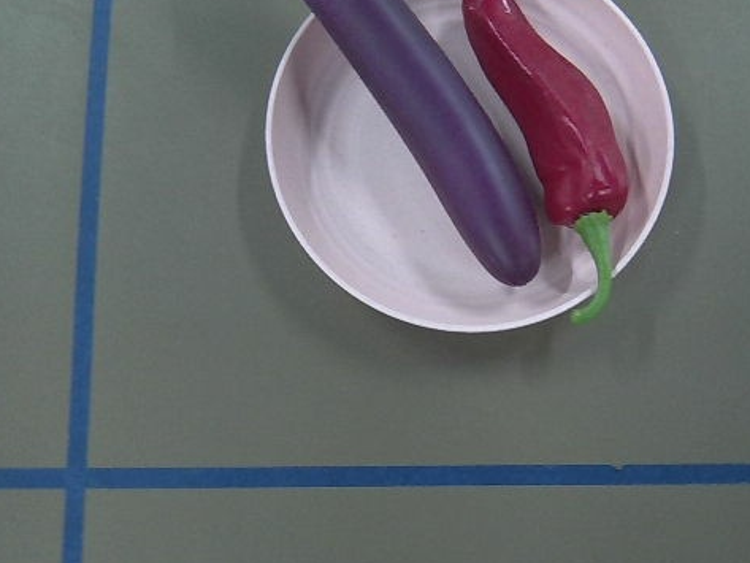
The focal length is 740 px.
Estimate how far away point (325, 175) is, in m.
0.378
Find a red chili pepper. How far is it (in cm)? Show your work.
Location: (555, 103)
Opposite edges: (530, 154), (610, 124)
Size in the image = √((610 - 530)² + (154 - 124)²) = 85 px
Actual size ≈ 4.0 cm
Depth = focal length · actual size / size in the image = 740 · 4.0 / 85 = 34.8 cm
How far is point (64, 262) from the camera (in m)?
0.380
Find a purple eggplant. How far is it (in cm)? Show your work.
Location: (397, 57)
Opposite edges: (387, 115), (455, 69)
Size in the image = √((455 - 387)² + (115 - 69)²) = 82 px
Actual size ≈ 3.8 cm
Depth = focal length · actual size / size in the image = 740 · 3.8 / 82 = 34.3 cm
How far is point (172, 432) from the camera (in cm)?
36.8
